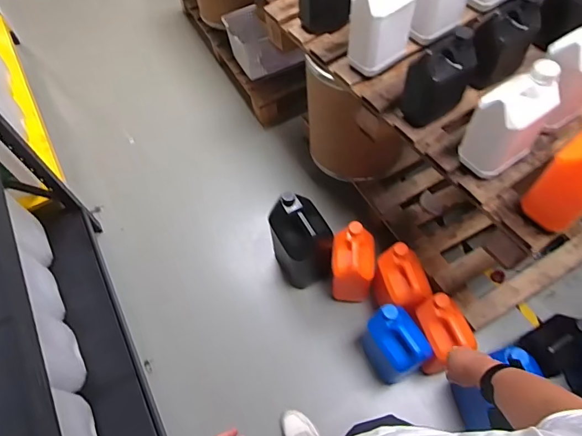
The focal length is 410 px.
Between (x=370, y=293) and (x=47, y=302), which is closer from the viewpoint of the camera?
(x=47, y=302)

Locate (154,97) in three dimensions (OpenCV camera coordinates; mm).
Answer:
(-736, -652, 2224)

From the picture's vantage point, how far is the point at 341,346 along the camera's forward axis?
156.6 cm

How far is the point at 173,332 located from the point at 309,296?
1.828ft

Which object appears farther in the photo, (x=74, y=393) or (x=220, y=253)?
(x=220, y=253)

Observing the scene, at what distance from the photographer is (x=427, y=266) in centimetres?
150.5

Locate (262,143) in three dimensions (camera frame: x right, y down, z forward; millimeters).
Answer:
(-142, -367, 2037)

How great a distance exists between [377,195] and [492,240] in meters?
0.726

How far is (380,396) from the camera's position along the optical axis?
145.8cm

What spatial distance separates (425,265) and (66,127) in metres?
1.832

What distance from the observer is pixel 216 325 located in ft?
5.492

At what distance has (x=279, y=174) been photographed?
191.0 cm

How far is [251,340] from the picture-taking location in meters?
1.652

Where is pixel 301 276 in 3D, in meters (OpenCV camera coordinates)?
(0.041, 0.229, 1.617)

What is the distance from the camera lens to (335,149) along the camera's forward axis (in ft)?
5.281

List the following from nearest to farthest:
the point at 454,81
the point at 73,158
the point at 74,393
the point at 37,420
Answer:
the point at 37,420
the point at 454,81
the point at 74,393
the point at 73,158

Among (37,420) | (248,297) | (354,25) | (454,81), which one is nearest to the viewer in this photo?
(37,420)

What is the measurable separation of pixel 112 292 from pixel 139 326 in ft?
0.723

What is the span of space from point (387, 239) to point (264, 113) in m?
0.880

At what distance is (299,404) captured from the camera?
5.082 ft

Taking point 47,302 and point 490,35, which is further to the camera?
point 47,302

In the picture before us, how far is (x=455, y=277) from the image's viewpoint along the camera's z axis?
144.9 cm

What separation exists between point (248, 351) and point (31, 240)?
34.56 inches
